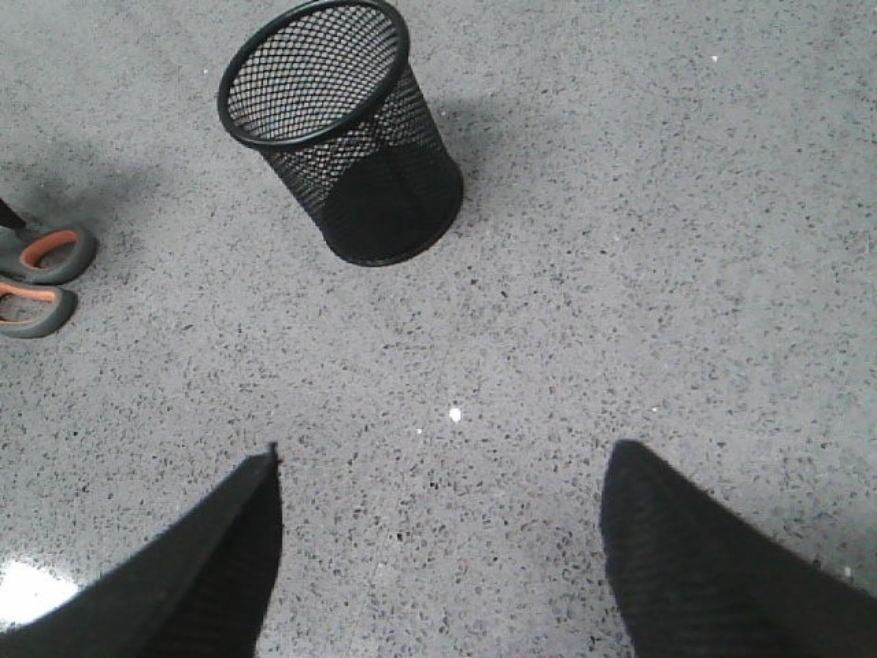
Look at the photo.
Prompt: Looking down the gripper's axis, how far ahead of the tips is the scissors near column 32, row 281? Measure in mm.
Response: around 305 mm

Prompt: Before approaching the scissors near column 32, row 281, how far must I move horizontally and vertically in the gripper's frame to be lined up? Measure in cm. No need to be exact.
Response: left by 25 cm and down by 6 cm

